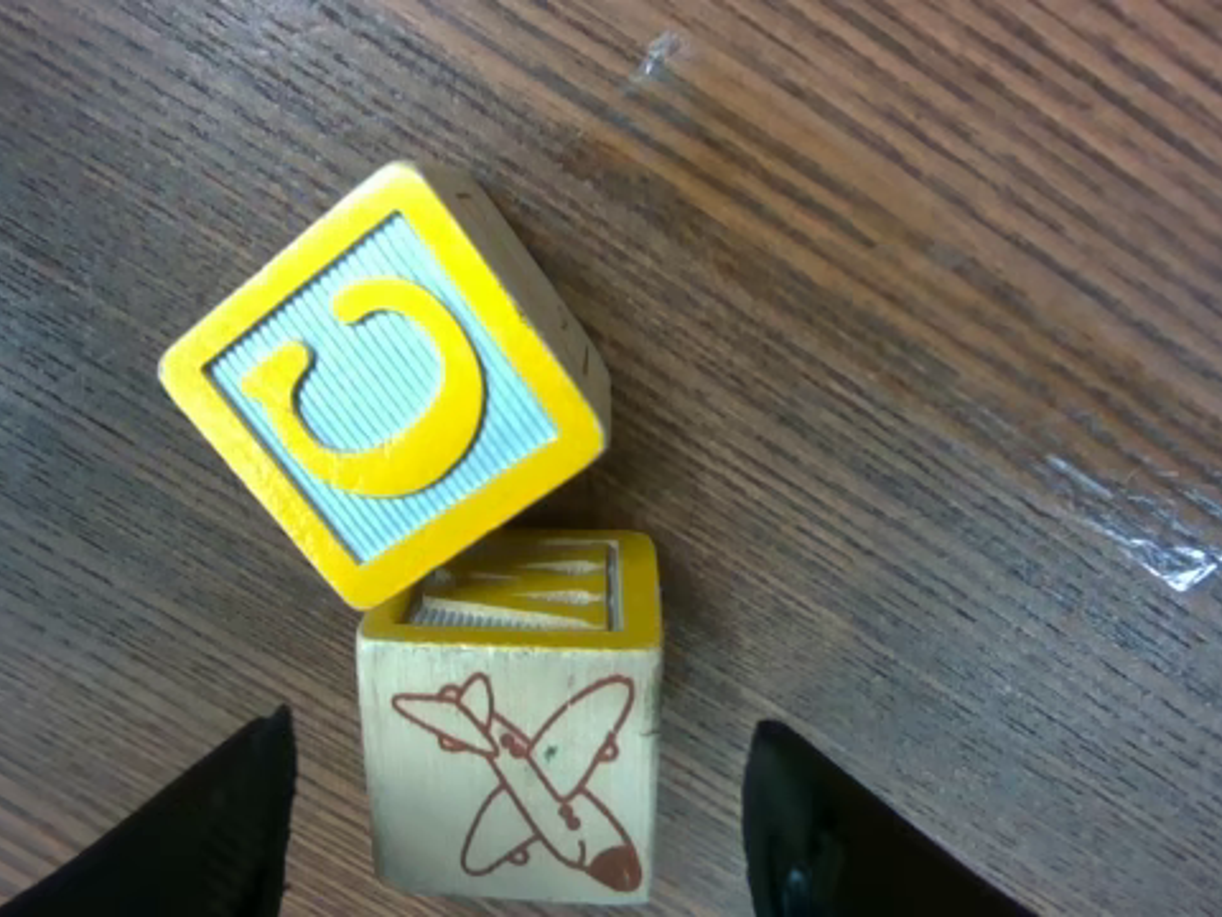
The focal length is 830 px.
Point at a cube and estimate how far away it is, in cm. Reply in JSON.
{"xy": [512, 653], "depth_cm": 7.7}
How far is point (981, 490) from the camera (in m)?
0.10
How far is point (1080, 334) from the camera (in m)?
0.09
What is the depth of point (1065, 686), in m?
0.10
